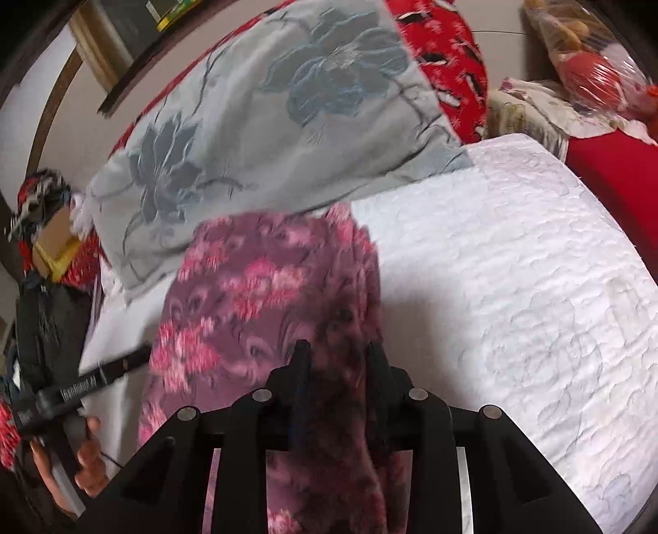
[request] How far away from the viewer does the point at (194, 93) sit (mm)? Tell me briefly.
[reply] Roughly 215 mm.
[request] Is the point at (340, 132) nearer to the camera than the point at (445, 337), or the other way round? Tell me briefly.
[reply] The point at (445, 337) sits closer.
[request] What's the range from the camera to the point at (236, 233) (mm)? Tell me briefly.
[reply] The depth is 223 mm.
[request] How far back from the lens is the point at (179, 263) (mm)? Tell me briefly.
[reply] It's 349 mm away.
